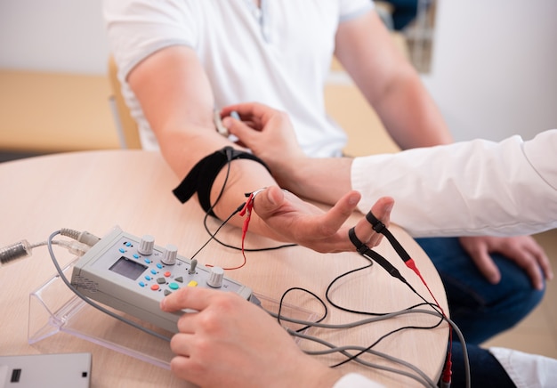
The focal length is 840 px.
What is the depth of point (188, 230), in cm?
96.7
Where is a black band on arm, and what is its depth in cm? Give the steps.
Position in the image: (209, 175)
Edge pixels: (179, 199), (243, 151)
Apparent size = sqrt((243 - 179)^2 + (199 - 151)^2) = 80 px
Real size ≈ 9.4 cm
Distance from the camera = focal length * real size / apparent size = 840 * 9.4 / 80 = 98.7 cm
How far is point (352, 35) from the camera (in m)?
1.403
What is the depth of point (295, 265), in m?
0.910
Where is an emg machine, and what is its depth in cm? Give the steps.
Position in the image: (142, 276)
Edge pixels: (73, 269), (251, 290)
Apparent size = sqrt((251 - 73)^2 + (290 - 269)^2) = 179 px
Real size ≈ 17.3 cm
Distance from the camera = focal length * real size / apparent size = 840 * 17.3 / 179 = 81.2 cm
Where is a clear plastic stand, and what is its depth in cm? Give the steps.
Position in the image: (108, 328)
Edge pixels: (30, 318), (313, 320)
Apparent size = sqrt((313 - 30)^2 + (320 - 318)^2) = 283 px
Real size ≈ 27.1 cm
Distance from the camera = focal length * real size / apparent size = 840 * 27.1 / 283 = 80.4 cm
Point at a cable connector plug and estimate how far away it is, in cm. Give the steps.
Position in the image: (80, 236)
Edge pixels: (60, 230), (100, 240)
Apparent size = sqrt((100 - 60)^2 + (240 - 230)^2) = 41 px
Real size ≈ 4.1 cm
Distance from the camera = focal length * real size / apparent size = 840 * 4.1 / 41 = 84.0 cm
